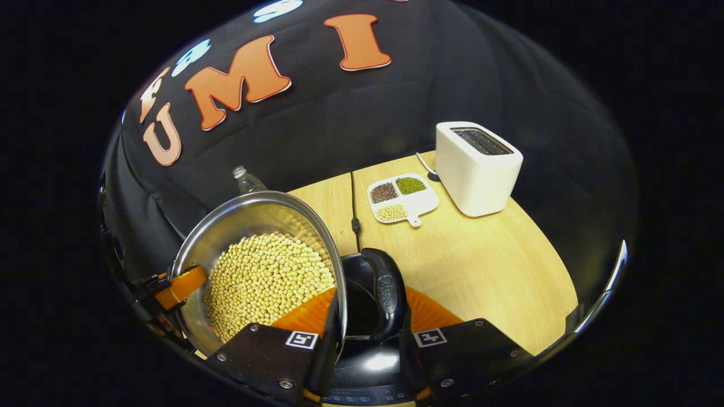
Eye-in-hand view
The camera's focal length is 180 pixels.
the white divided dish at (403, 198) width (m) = 0.15
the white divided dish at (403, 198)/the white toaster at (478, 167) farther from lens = white divided dish
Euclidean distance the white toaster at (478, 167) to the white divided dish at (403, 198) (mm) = 194
